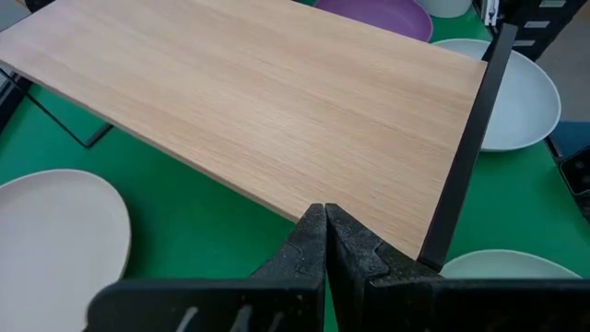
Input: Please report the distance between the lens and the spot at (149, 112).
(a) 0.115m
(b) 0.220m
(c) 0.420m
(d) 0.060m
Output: b
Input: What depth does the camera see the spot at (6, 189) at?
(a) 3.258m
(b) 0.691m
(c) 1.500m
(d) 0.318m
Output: d
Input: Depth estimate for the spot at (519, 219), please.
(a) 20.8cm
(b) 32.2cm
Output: b
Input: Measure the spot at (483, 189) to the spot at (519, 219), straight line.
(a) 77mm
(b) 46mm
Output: b
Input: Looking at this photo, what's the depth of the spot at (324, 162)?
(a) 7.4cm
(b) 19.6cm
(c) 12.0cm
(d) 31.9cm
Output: b
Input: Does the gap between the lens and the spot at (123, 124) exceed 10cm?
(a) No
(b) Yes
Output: b
